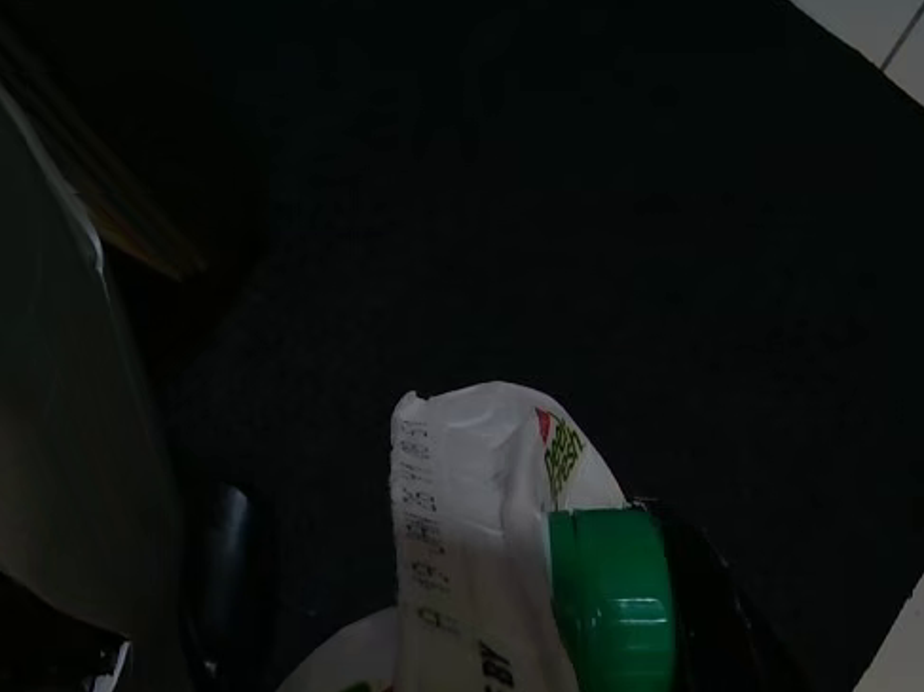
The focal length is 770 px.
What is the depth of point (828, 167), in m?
0.594
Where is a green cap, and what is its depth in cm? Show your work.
Pixel: (615, 619)
Edge pixels: (562, 637), (674, 628)
Span in pixels = sqrt((674 - 562)**2 + (637 - 628)**2) = 112 px
True span ~ 1.0 cm
Depth = focal length * true span / span in pixels = 770 * 1.0 / 112 = 6.9 cm
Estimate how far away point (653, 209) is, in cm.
56.9
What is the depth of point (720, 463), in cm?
54.4
